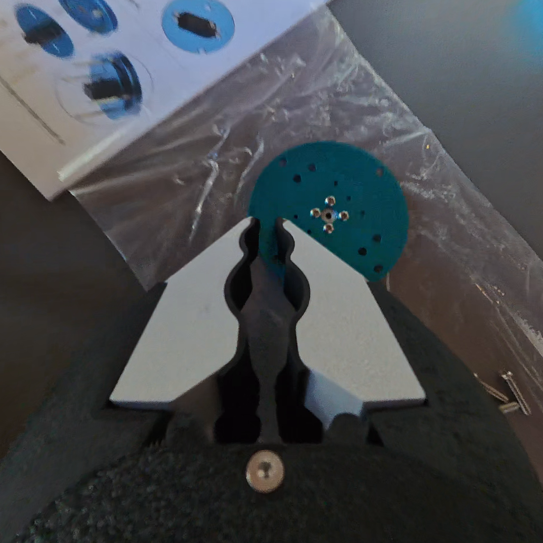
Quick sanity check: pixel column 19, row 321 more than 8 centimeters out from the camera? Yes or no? Yes
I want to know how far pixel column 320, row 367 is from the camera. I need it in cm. 7.1
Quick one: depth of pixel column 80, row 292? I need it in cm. 14.0
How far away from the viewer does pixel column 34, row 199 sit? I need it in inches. 5.6
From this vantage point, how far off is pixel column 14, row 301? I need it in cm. 13.6
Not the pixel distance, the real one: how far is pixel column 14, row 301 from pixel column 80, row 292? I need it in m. 0.026
